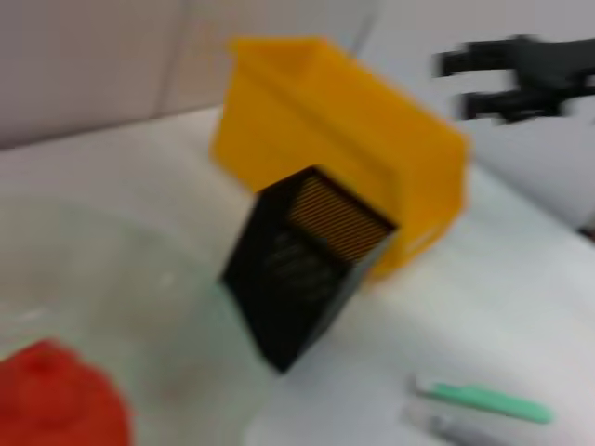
Input: Which is more close to camera, the green knife or the pen holder?
Output: Weighing the green knife against the pen holder for camera distance, the nearer is the pen holder.
Input: Any idea how far the trash can at (344, 158) is from the green knife at (484, 401)? Roughly is fine.
Output: The Euclidean distance from the trash can to the green knife measures 8 inches.
Input: Quick one: depth of the trash can? Roughly is fine.
Output: Relative to the camera, the trash can sits at a depth of 17 inches.
